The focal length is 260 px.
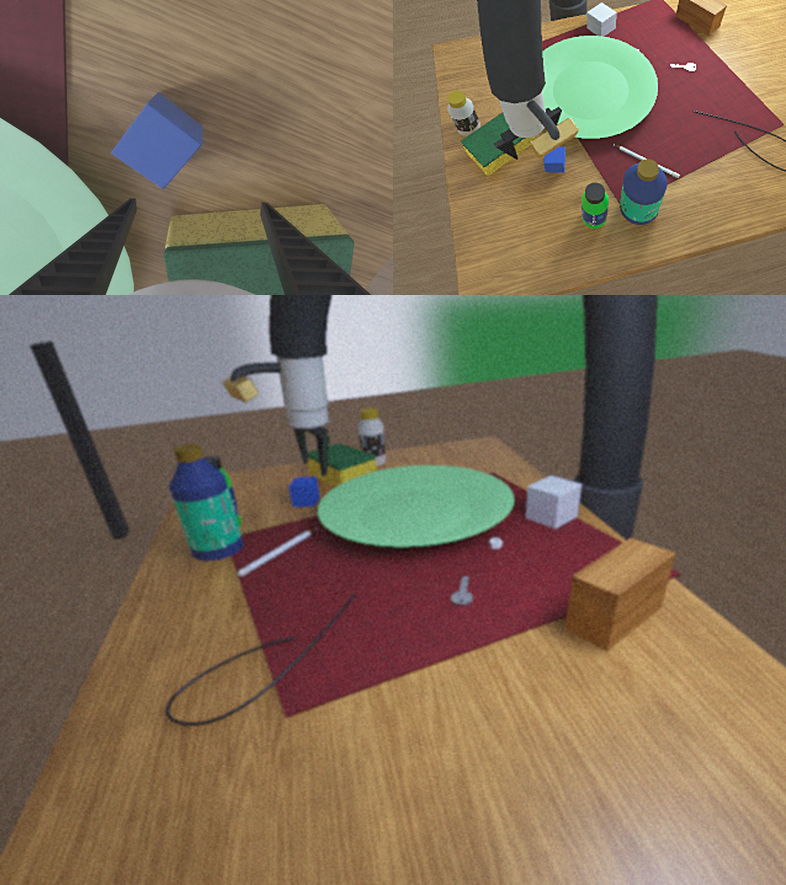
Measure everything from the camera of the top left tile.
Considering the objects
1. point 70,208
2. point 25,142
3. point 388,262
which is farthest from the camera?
point 388,262

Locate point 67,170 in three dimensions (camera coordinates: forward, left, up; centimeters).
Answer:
(15.0, 7.4, -1.3)

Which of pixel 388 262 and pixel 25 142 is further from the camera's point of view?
pixel 388 262

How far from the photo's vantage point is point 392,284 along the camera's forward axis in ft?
4.130

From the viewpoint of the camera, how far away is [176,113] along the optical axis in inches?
5.79

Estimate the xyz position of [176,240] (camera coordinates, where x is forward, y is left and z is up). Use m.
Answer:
(0.163, 0.012, -0.058)

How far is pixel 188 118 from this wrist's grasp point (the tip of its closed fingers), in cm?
5.2

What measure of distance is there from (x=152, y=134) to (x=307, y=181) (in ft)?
0.365

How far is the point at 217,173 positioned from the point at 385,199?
11.8 centimetres

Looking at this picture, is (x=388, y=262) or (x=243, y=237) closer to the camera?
(x=243, y=237)

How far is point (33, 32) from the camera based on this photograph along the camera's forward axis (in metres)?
0.147

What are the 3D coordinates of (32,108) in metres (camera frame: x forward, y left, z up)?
(0.162, 0.100, 0.024)

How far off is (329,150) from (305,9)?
0.086 m

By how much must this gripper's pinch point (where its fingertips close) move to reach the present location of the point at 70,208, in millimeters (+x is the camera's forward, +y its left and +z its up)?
(29, 83, -8)

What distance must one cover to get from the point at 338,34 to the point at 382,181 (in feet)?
0.336

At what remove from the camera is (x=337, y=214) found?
0.616 ft

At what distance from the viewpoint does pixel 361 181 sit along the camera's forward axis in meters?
0.178

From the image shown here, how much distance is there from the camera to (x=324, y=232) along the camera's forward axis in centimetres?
15.7

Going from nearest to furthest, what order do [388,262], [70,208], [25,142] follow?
[25,142] → [70,208] → [388,262]

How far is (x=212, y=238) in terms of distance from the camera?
0.530ft

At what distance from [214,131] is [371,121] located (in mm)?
97

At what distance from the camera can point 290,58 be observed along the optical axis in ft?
0.497

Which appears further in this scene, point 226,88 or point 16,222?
point 16,222

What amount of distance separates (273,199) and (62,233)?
0.151 m

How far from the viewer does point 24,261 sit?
200 millimetres

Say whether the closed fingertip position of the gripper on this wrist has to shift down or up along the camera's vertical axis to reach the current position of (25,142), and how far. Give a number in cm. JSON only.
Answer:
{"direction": "up", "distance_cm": 3.5}

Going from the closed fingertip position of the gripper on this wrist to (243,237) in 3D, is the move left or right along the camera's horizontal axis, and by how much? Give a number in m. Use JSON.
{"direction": "right", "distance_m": 0.027}
